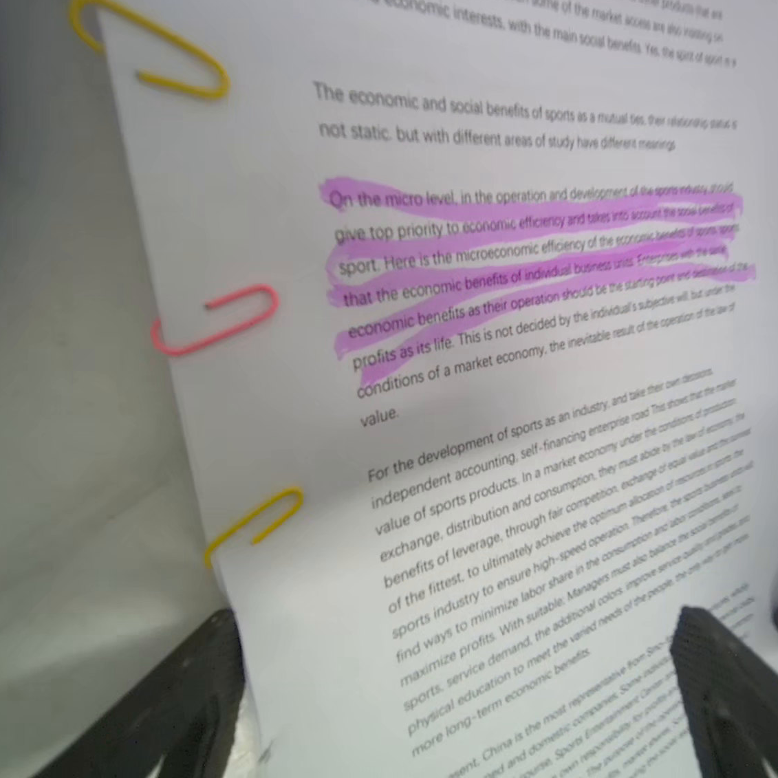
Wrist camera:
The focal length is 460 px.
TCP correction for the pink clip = Left by 54 mm, then up by 55 mm.
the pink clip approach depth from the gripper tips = 17 mm.
